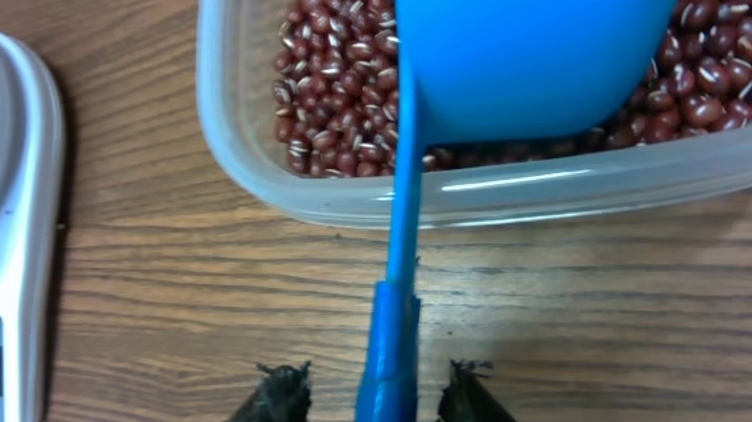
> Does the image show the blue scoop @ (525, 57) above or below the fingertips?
above
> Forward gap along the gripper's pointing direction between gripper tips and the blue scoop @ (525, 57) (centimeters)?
1.6 centimeters
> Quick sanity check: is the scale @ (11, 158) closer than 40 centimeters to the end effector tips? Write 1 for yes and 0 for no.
1
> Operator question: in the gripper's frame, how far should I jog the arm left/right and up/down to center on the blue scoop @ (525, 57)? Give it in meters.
right by 0.027 meters; up by 0.066 meters
